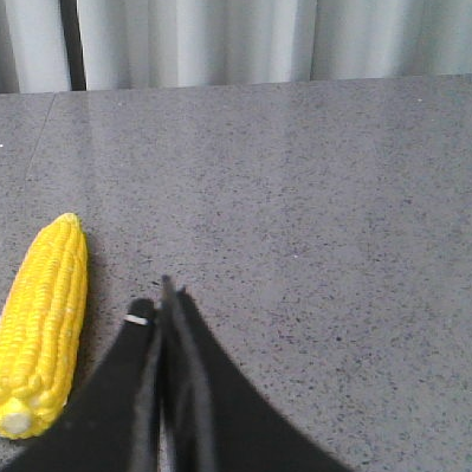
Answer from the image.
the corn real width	0.044m
